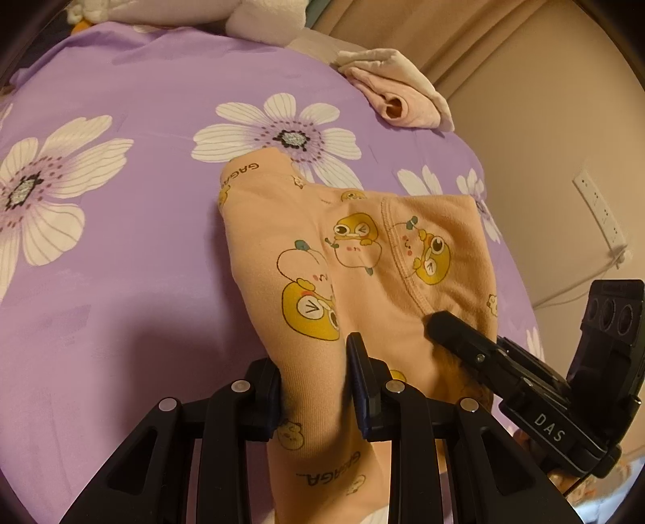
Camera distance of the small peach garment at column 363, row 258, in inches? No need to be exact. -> 6 inches
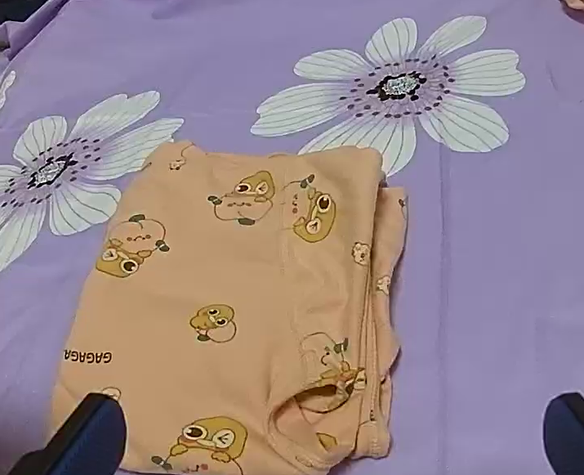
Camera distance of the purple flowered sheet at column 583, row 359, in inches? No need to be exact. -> 9 inches
